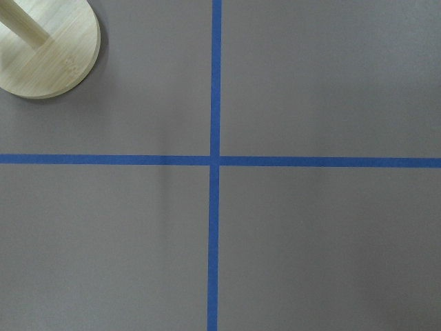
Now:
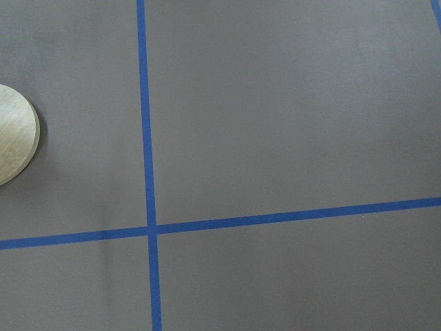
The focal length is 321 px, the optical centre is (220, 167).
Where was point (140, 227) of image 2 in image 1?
[202, 156]
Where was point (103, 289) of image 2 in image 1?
[160, 216]
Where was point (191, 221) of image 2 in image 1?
[257, 155]
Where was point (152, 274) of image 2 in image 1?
[212, 206]
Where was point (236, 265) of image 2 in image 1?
[301, 207]
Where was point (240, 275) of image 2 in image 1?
[305, 218]
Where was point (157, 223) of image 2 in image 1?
[221, 154]
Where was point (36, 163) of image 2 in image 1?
[95, 76]
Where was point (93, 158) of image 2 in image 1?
[156, 76]
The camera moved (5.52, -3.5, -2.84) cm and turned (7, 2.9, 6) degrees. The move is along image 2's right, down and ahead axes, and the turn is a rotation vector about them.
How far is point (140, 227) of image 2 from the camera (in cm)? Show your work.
Match in image 1: (202, 156)
Lens distortion: small
With the camera's turn undone = (202, 156) rotated by (-7, -2.9, -6) degrees = (187, 198)
Shift in x = 187 - 140 = 47 px
Pixels from centre = 187 - 220 = -33 px
Depth = (focal length * move right - pixels from centre * move ahead) / shift = (321 * 5.52 - (-33) * (-2.84)) / 47 = (1771.92 - 93.72) / 47 = 1678.2 / 47 = 35.7 cm
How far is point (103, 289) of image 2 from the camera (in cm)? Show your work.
Match in image 1: (160, 216)
Lens distortion: small
With the camera's turn undone = (160, 216) rotated by (-7, -2.9, -6) degrees = (149, 265)
Shift in x = 149 - 103 = 46 px
Pixels from centre = 149 - 220 = -71 px
Depth = (focal length * move right - pixels from centre * move ahead) / shift = (321 * 5.52 - (-71) * (-2.84)) / 46 = (1771.92 - 201.64) / 46 = 1570.28 / 46 = 34.1 cm
